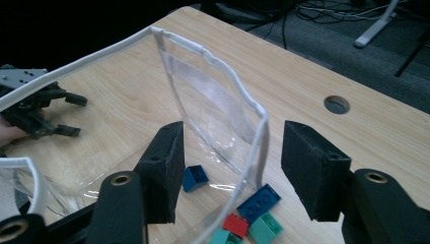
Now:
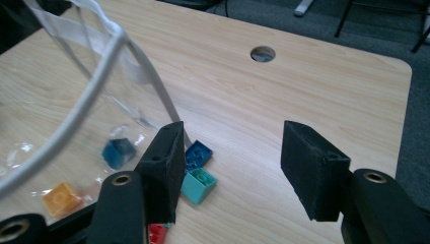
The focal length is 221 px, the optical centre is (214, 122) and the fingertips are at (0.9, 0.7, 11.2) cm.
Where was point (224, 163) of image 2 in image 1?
[290, 212]
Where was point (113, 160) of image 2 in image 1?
[189, 186]
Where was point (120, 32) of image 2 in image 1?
[266, 116]
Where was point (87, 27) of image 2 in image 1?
[208, 78]
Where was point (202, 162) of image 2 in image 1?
[268, 206]
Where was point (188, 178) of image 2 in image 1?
[259, 223]
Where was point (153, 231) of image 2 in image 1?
out of view
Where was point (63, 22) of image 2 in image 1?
[182, 65]
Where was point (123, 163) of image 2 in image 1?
[196, 189]
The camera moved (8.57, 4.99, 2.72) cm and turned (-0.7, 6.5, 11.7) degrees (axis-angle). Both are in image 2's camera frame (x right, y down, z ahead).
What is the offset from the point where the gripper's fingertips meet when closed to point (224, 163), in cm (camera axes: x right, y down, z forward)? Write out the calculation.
In image 1: (290, 212)
Lens distortion: small
With the camera's turn undone = (290, 212) rotated by (0.7, -6.5, -11.7) degrees = (278, 192)
Disparity in x = 278 − 224 = 54 px
Pixels from centre = 278 − 214 = 64 px
Depth = (focal length × move right − pixels from centre × move ahead) / disparity = (221 × 8.57 − 64 × 2.72) / 54 = (1893.97 − 174.08) / 54 = 1719.89 / 54 = 31.8 cm
Right of the camera = (x − centre x) × depth / focal length = (224 − 214) × 31.8 / 221 = 1.4 cm
Down from the camera = (y − centre y) × depth / focal length = (163 − 122) × 31.8 / 221 = 5.9 cm
Offset = (right, down, depth) − fingertips = (1.4, 5.9, 31.8) − (0.9, 0.7, 11.2) = (0.5, 5.2, 20.6) cm
Between the fingers? no
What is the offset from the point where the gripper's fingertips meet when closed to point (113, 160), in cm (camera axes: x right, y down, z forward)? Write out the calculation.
In image 1: (189, 186)
Lens distortion: small
With the camera's turn undone = (189, 186) rotated by (0.7, -6.5, -11.7) degrees = (177, 190)
Disparity in x = 177 − 113 = 64 px
Pixels from centre = 177 − 214 = -37 px
Depth = (focal length × move right − pixels from centre × move ahead) / disparity = (221 × 8.57 − (-37) × 2.72) / 64 = (1893.97 − (-100.64)) / 64 = 1994.61 / 64 = 31.2 cm
Right of the camera ≈ -14.4 cm
Down from the camera ≈ 5.4 cm
Offset = (right, down, depth) − fingertips = (-14.4, 5.4, 31.2) − (0.9, 0.7, 11.2) = (-15.3, 4.7, 20.0) cm
Between the fingers? no
